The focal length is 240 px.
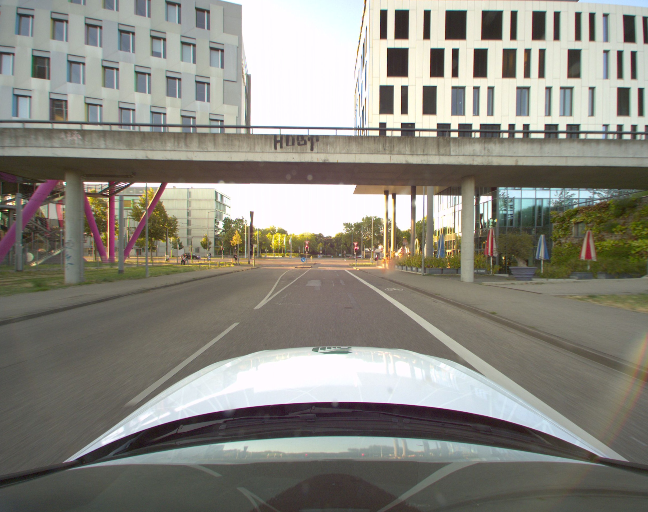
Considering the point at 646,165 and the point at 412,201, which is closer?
the point at 646,165

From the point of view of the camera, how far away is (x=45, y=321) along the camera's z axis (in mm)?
6116

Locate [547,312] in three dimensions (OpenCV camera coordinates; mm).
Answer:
(5094, 1327, 5629)

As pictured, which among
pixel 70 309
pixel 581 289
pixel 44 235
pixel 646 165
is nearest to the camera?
pixel 70 309

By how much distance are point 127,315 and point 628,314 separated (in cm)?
1216

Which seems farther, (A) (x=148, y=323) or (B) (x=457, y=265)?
(B) (x=457, y=265)

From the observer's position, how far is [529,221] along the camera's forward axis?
2540 cm

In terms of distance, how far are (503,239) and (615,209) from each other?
10.9m

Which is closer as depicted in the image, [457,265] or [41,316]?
[41,316]

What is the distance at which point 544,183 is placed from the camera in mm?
13941

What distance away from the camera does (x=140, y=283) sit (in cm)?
1368

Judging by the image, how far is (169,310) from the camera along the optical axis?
7.09m

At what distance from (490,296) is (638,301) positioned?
3247 mm

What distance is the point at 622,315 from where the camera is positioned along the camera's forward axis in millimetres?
5353

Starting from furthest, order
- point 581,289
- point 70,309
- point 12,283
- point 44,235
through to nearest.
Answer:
point 44,235 > point 12,283 > point 581,289 > point 70,309

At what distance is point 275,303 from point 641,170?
1799 centimetres

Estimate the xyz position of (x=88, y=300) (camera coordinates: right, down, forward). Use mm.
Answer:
(-8546, 1599, 8624)

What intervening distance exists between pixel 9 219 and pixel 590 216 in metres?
55.2

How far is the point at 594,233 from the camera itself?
19.2 meters

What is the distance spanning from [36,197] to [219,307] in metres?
35.1

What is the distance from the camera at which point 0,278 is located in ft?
53.5

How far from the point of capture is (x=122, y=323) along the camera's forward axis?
570cm

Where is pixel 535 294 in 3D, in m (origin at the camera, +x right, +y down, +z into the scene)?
(6.96, 1.31, 8.14)
